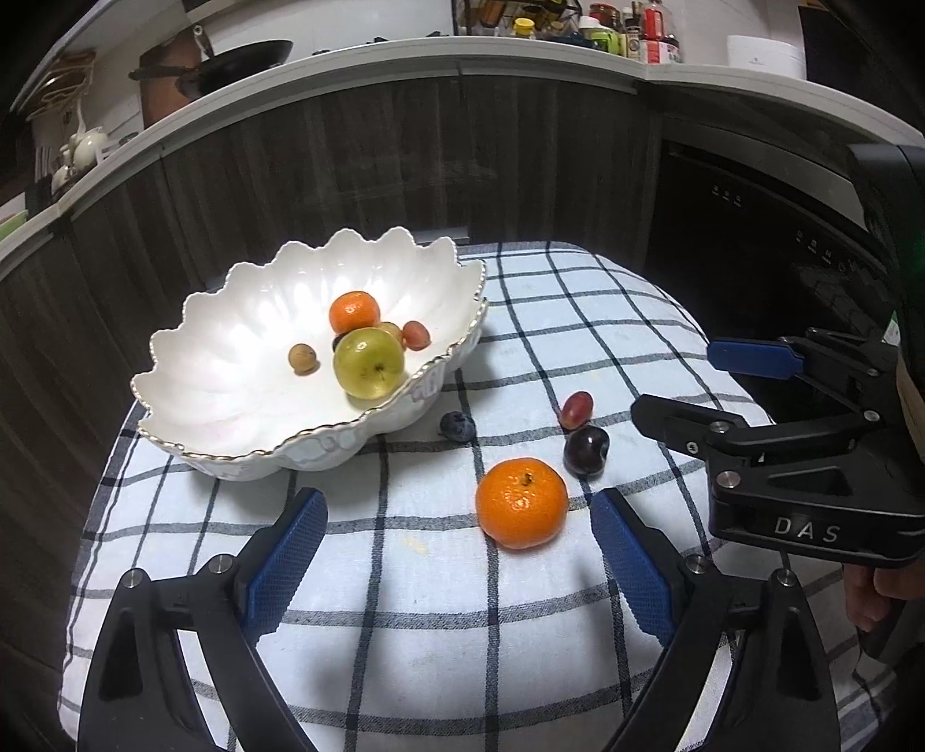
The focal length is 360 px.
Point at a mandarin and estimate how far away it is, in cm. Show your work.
Pixel: (354, 311)
Edge pixels: (329, 319), (378, 304)
Apparent span = √((378 − 329)² + (319 − 304)²) = 51 px
True span ≈ 4.2 cm
Distance from the camera = focal length × true span ÷ apparent span = 360 × 4.2 ÷ 51 = 29.6 cm
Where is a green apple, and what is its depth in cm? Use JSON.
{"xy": [369, 363], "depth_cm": 21.5}
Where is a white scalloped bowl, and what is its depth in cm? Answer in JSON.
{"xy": [232, 359], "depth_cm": 27.8}
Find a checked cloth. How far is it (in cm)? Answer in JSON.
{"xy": [440, 637], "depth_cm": 13.5}
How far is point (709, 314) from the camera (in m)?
0.526
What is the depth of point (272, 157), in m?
0.466
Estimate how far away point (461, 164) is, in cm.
54.6
